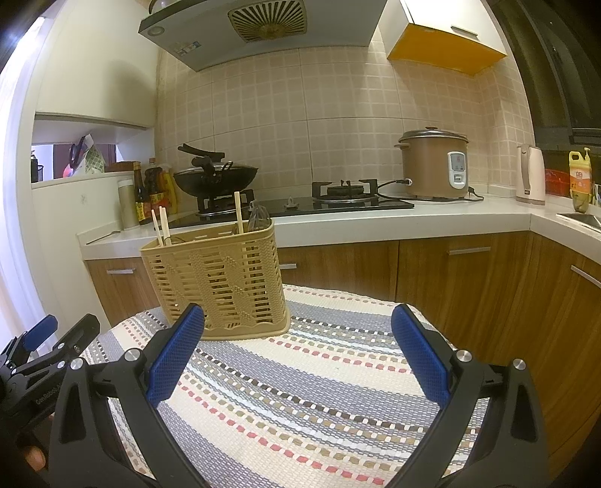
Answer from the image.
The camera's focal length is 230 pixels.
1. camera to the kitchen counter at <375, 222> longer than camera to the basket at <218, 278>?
Yes.
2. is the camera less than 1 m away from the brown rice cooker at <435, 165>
Yes.
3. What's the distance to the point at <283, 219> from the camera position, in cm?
Around 50.5 cm.
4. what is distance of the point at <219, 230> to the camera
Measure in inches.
About 12.5 in from the camera.
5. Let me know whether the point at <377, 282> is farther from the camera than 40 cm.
Yes.
